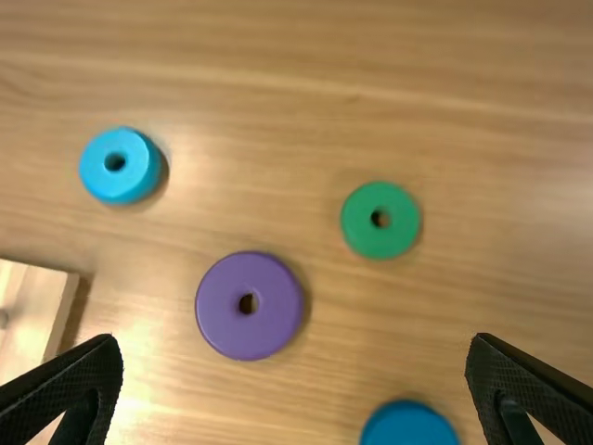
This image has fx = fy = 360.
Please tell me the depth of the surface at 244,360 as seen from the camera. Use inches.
9.7

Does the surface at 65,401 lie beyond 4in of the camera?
No.

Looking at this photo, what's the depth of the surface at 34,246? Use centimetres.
28.4

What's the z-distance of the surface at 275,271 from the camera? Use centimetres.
25.6

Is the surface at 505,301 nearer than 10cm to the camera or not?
No.

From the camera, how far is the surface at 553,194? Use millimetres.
285

